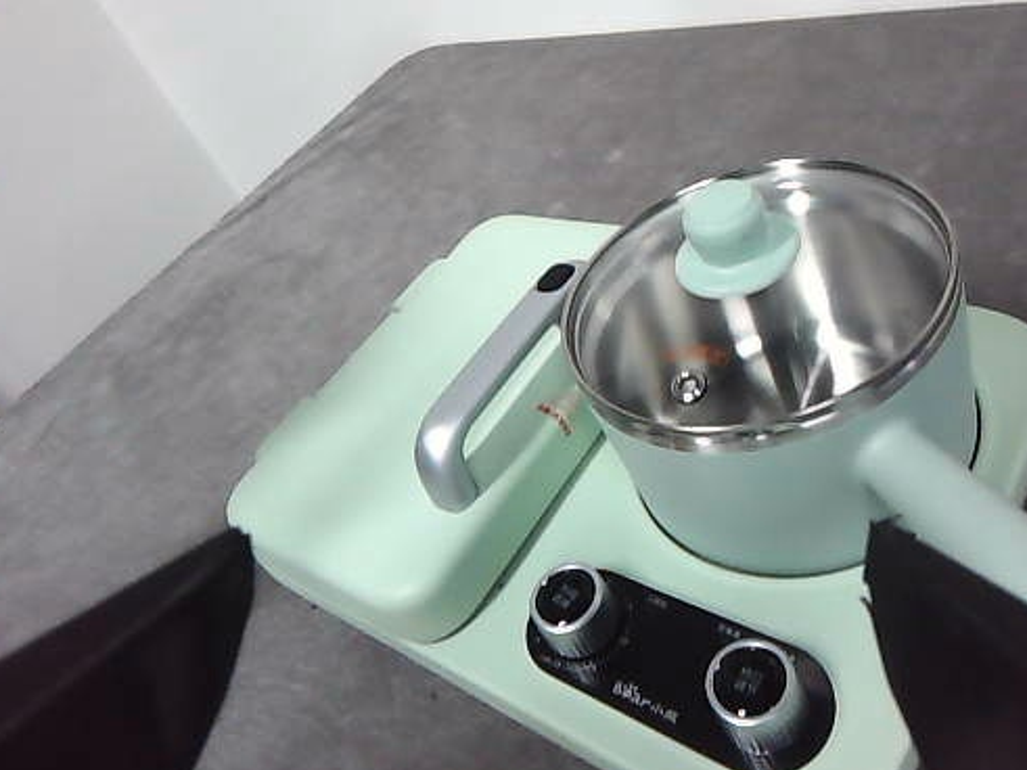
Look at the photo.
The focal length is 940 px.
| the lid span | 15.5 centimeters |
